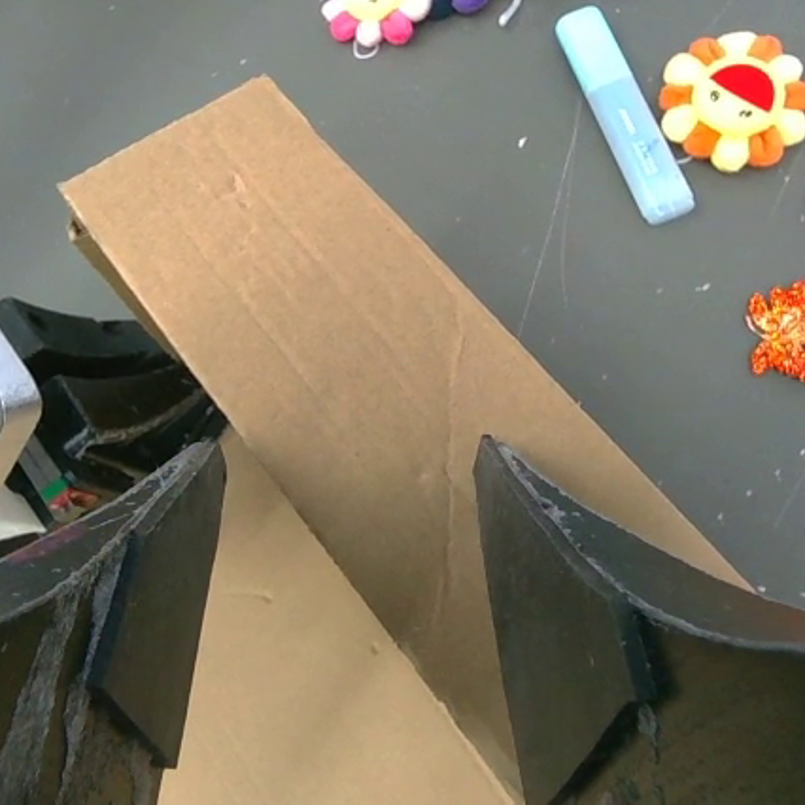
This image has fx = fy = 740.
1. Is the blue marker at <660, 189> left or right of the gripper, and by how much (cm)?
Maybe 13.7 cm right.
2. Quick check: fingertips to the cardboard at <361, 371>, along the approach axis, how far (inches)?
0.8 in in the pointing direction.
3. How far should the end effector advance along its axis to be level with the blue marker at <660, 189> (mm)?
Roughly 193 mm.
